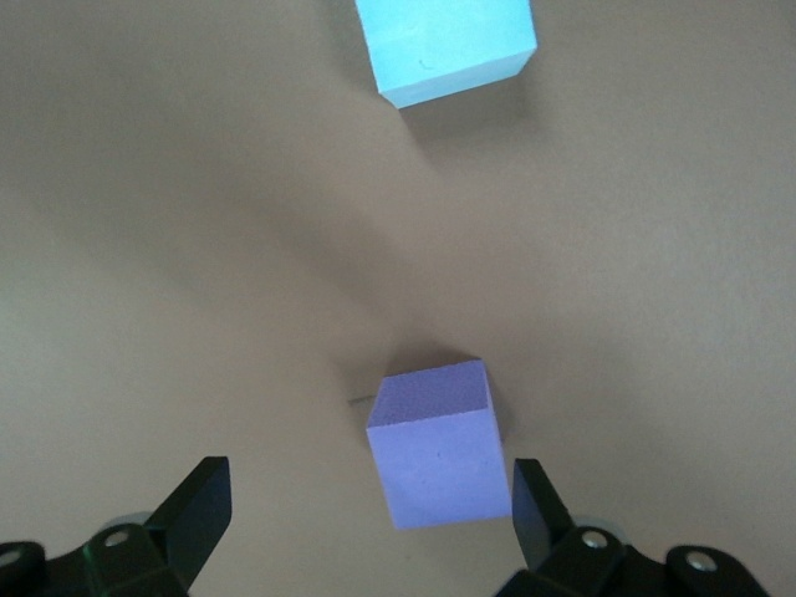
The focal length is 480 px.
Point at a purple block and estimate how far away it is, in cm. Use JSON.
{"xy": [437, 444], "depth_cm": 22.2}
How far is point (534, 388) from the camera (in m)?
0.279
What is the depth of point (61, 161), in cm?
27.3
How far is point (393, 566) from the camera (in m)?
0.326
